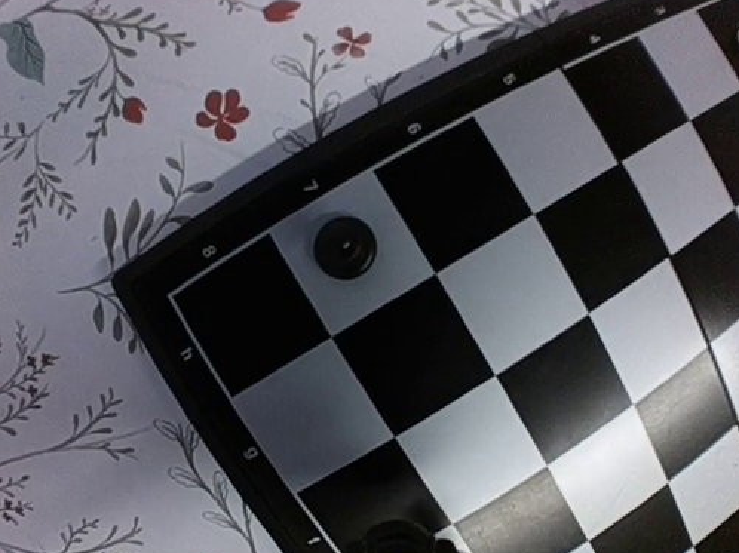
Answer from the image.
Confirm or deny: the item located at <345, 246> is wider than 0.029 metres. Write 1 for yes and 0 for no.
Answer: 0
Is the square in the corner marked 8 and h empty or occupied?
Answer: Empty
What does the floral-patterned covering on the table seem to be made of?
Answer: Fabric or vinyl
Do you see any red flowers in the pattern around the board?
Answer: Yes, there are red flowers
